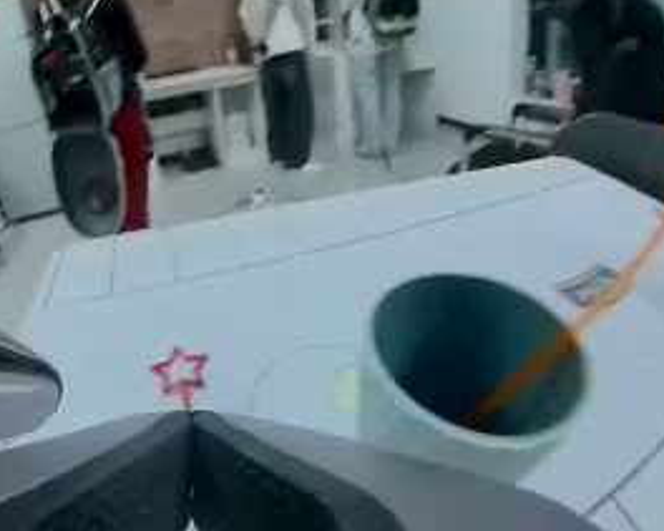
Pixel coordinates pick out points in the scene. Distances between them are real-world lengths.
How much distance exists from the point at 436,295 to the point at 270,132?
2460 millimetres

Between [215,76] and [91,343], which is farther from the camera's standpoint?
[215,76]

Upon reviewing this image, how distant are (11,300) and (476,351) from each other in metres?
1.986

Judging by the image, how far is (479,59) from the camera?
2.849 meters

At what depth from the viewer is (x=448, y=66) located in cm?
309.2

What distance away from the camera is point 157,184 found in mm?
2390

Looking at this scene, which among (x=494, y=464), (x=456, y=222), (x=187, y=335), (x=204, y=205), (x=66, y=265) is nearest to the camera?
(x=494, y=464)

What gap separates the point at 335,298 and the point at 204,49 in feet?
9.610

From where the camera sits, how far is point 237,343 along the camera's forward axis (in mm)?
290

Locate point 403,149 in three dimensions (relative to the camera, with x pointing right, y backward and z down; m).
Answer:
(0.583, -2.995, -0.880)

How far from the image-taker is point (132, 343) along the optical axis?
0.909ft

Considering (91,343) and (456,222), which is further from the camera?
(456,222)

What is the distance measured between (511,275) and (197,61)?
293.9 centimetres

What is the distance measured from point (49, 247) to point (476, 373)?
89.84 inches

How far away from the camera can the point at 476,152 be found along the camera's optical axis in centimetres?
138.2

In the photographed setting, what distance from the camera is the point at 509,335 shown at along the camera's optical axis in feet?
0.537

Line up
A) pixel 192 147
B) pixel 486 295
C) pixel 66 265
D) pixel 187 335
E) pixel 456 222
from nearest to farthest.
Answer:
pixel 486 295 → pixel 187 335 → pixel 66 265 → pixel 456 222 → pixel 192 147

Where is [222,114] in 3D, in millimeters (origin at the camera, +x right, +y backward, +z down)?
(-749, -2547, -1100)

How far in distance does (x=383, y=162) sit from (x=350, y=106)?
1.593 feet

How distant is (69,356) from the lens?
0.842ft

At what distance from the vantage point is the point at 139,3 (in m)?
2.112

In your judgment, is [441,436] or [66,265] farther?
[66,265]

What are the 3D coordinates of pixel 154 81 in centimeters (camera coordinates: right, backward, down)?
(-117.4, -225.3, -129.6)
